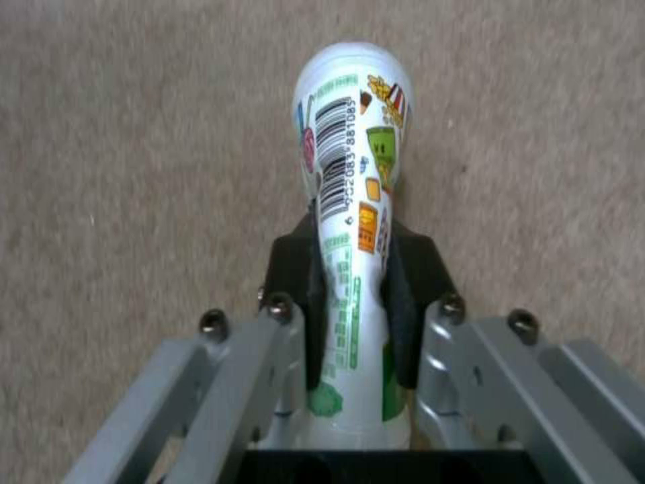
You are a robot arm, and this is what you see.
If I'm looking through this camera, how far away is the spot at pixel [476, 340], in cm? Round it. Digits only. 7
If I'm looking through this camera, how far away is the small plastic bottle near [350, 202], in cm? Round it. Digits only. 11
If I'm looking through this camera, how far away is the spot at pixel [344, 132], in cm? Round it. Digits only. 11
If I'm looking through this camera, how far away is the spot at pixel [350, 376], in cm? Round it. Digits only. 10
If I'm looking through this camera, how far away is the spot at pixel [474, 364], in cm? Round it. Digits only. 7
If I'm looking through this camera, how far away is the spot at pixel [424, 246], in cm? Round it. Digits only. 11
